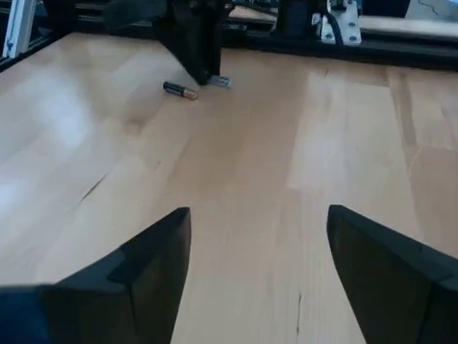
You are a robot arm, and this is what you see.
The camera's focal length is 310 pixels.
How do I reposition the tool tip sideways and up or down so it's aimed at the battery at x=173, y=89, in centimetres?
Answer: 7.5 cm left and 2.2 cm up to line up with the battery at x=173, y=89.
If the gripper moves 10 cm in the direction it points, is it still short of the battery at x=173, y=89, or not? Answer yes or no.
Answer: yes
